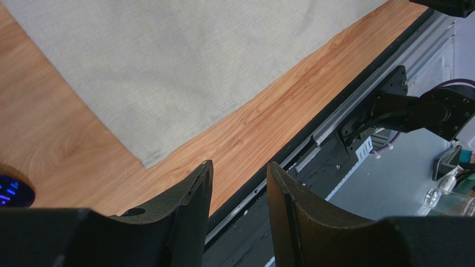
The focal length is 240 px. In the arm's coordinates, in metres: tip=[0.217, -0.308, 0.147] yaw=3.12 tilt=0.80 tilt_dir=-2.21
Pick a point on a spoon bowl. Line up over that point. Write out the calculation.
Spoon bowl: at (11, 192)
Going straight down, the gripper lands at: (175, 125)
Gap right in the picture ~ -0.142 m
Gap up in the picture ~ -0.040 m
Picture right, in the arm's axes = (cos(yaw), sin(yaw)) = (cos(3.12), sin(3.12)) = (-1.000, 0.022)
Picture up, in the arm's axes = (-sin(yaw), cos(yaw)) = (-0.022, -1.000)
Move = gap right * picture right + gap up * picture up = -0.142 * (-1.000, 0.022) + (-0.040) * (-0.022, -1.000) = (0.143, 0.037) m
Target = tip + move = (0.217, -0.308) + (0.143, 0.037) = (0.360, -0.271) m
Distance to move = sqrt(0.143**2 + 0.037**2) = 0.148 m
Lined up before the move (within 0.02 m)? 0.148 >= 0.02, so no
